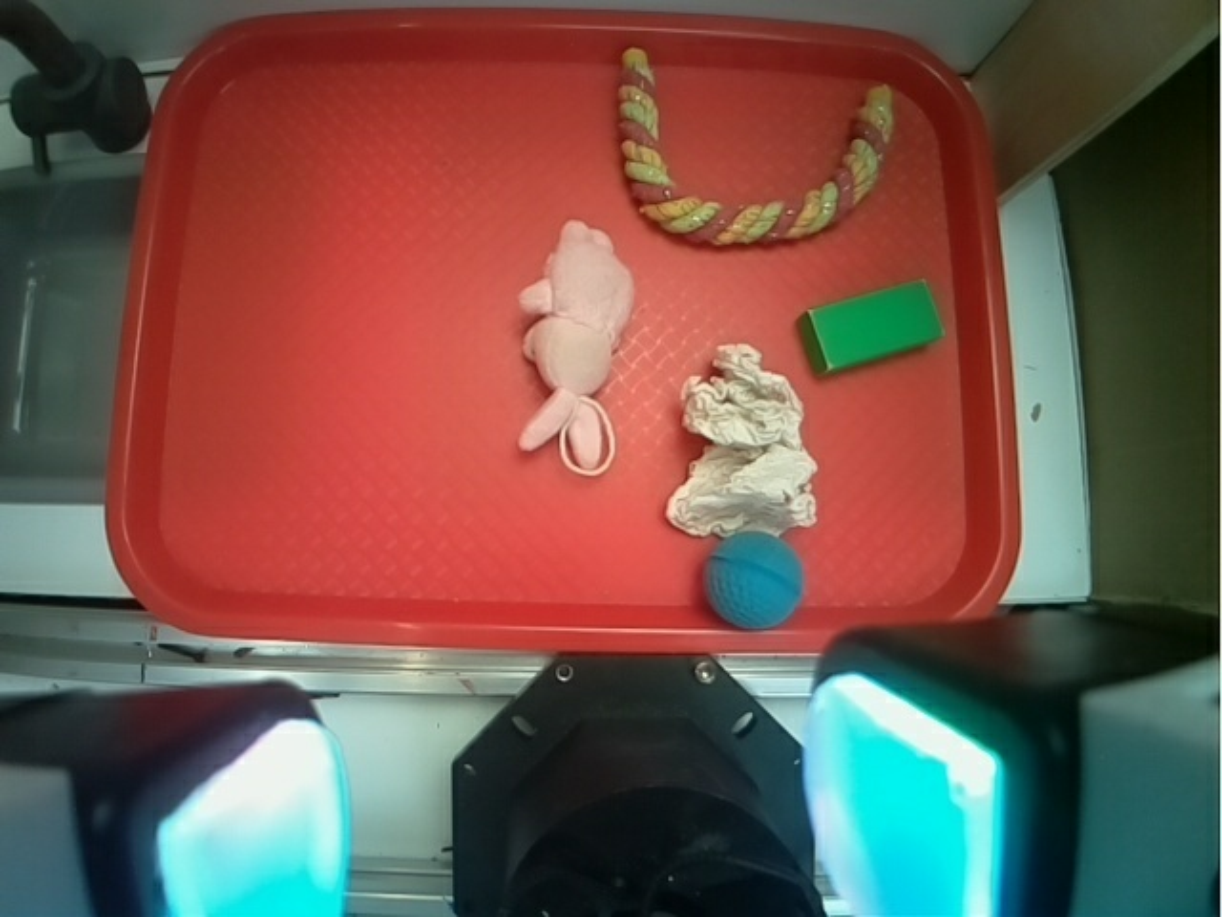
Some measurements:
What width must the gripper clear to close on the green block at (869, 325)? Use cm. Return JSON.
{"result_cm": 3.1}
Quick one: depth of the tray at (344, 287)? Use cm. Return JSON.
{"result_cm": 28.9}
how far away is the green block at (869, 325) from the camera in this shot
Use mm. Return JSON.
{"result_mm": 284}
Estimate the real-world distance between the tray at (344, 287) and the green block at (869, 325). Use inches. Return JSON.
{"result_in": 9.5}
